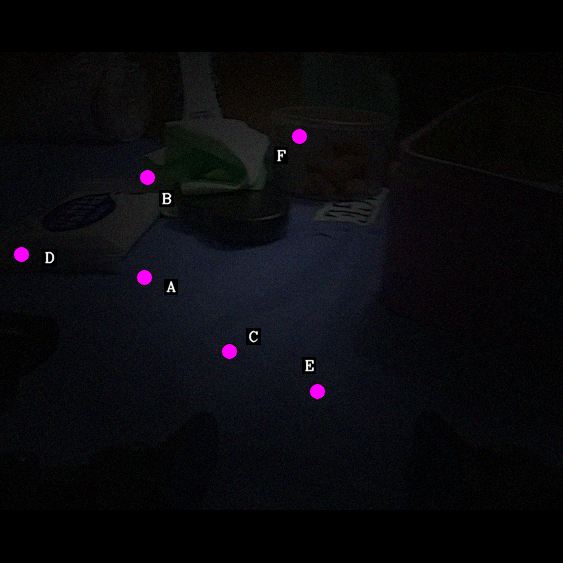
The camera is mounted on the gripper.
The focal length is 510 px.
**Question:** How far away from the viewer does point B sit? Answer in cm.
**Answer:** 33.3

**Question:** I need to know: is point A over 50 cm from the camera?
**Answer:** No

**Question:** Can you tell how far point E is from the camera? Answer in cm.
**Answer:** 17.7

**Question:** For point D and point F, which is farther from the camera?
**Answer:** point F

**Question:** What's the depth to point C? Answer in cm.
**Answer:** 19.8

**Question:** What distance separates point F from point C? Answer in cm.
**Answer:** 18.5

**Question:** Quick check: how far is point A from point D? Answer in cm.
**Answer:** 7.6

